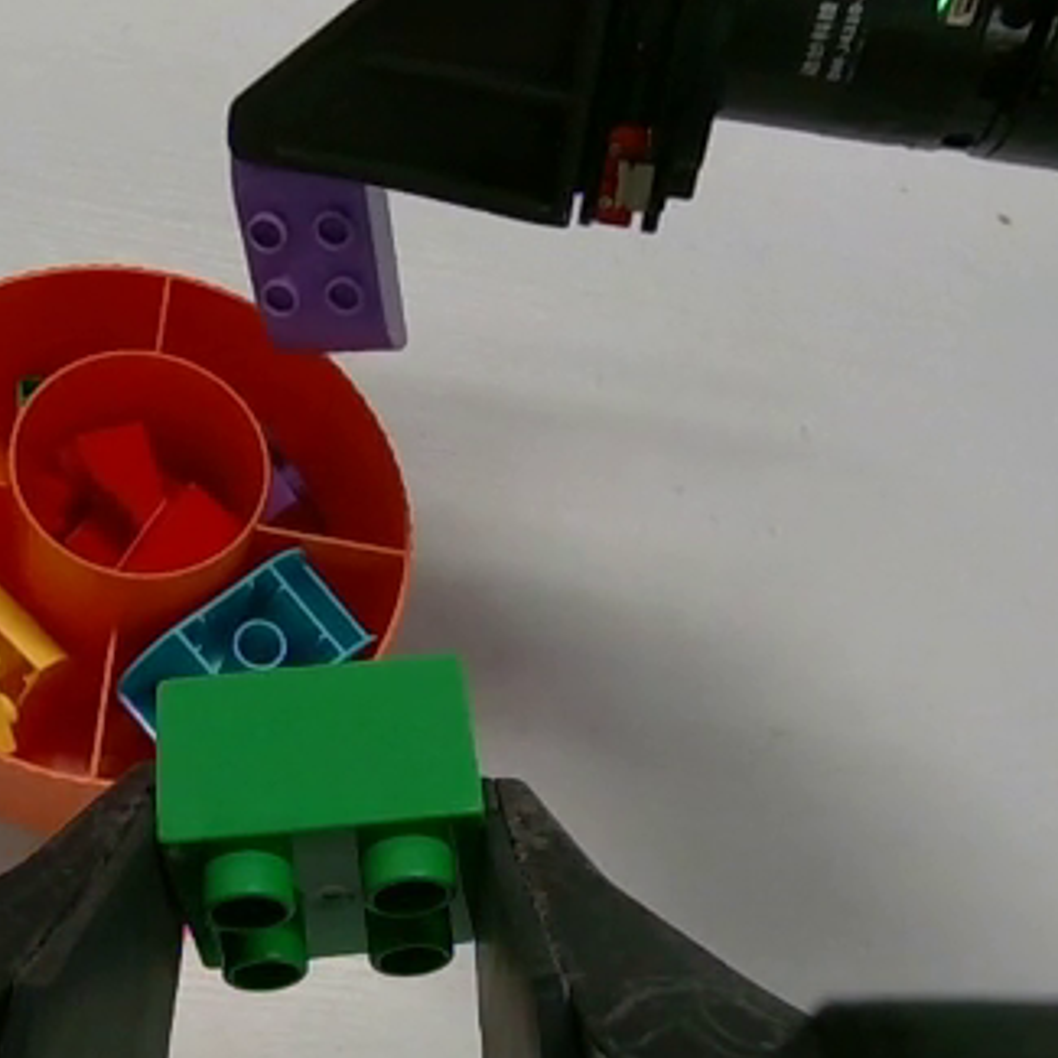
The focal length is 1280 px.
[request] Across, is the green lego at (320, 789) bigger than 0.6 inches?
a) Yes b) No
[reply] a)
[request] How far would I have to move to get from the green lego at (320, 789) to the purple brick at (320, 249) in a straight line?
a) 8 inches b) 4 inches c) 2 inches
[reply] a)
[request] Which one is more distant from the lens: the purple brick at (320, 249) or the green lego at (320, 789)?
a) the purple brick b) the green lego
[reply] a)
